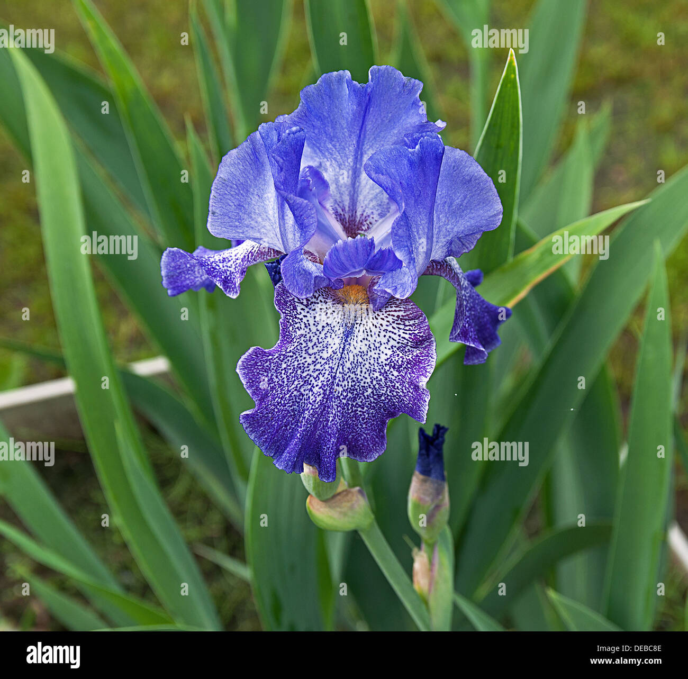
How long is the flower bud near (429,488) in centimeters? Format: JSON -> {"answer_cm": 4.3}
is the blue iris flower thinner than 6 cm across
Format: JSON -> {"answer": false}
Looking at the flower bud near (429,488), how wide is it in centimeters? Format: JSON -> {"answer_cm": 1.4}
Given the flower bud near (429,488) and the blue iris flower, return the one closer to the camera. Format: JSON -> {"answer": "blue iris flower"}
